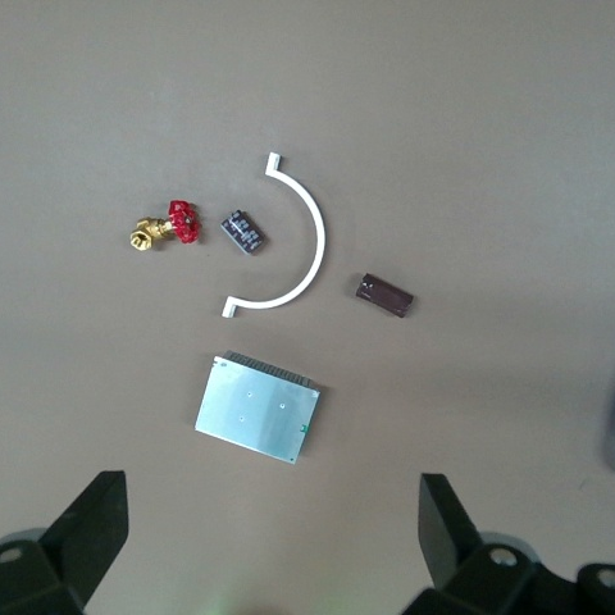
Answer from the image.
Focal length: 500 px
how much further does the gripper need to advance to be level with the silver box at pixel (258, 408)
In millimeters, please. 422 millimeters.
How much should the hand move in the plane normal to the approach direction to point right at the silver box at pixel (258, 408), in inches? Left 1.8 inches / down 3.5 inches.
